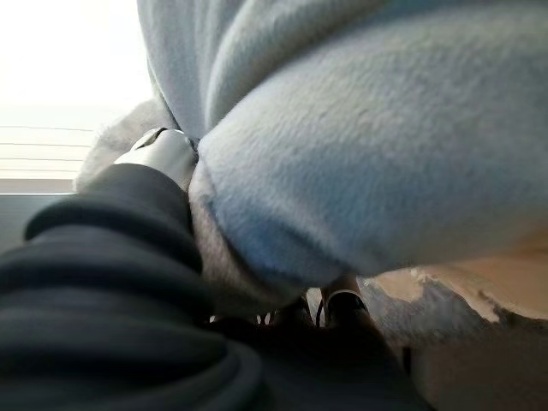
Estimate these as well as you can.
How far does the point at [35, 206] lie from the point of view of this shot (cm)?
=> 67.0
